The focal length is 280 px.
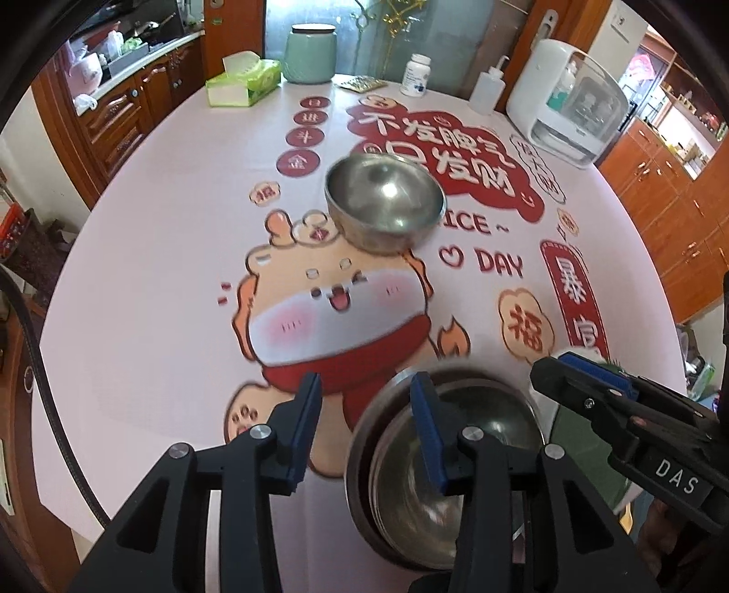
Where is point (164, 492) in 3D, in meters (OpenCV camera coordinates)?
(-0.055, 0.050, 0.050)

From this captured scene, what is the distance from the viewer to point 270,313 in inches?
8.93

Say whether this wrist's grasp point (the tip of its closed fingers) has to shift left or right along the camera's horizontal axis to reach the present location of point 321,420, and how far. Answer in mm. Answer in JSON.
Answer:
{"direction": "left", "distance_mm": 31}

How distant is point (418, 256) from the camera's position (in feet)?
0.91

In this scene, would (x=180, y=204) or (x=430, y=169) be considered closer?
(x=180, y=204)

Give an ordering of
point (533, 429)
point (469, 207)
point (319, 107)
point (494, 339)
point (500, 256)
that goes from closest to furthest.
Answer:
point (533, 429)
point (494, 339)
point (500, 256)
point (469, 207)
point (319, 107)

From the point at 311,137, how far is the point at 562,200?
1.498 ft

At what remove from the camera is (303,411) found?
9.3 cm

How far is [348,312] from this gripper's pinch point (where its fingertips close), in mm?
113

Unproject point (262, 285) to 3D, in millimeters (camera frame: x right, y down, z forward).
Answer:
(-88, -21, 236)

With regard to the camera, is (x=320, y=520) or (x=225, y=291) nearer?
(x=320, y=520)

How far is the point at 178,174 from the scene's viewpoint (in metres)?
0.28

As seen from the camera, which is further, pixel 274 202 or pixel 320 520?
pixel 274 202

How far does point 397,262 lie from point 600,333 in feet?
1.00

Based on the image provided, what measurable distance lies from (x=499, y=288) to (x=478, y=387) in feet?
0.52

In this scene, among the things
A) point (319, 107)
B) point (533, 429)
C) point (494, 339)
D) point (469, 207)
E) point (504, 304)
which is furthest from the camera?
point (319, 107)

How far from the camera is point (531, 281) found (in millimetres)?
291

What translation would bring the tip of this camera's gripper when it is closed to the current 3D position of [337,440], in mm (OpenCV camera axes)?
(-19, 63, 63)

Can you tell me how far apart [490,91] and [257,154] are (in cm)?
53.5

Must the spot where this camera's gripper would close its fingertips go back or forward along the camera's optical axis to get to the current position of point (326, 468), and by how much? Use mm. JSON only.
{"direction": "forward", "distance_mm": 53}

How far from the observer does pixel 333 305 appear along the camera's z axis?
0.784 ft

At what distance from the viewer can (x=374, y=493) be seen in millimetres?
131

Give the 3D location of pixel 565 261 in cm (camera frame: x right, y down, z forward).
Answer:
(29.3, -6.9, 32.3)

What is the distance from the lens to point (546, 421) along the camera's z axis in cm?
19.5

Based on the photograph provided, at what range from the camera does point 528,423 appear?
15.6 cm

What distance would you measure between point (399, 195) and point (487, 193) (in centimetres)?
17.5

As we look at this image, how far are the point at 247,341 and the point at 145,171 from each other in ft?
1.08
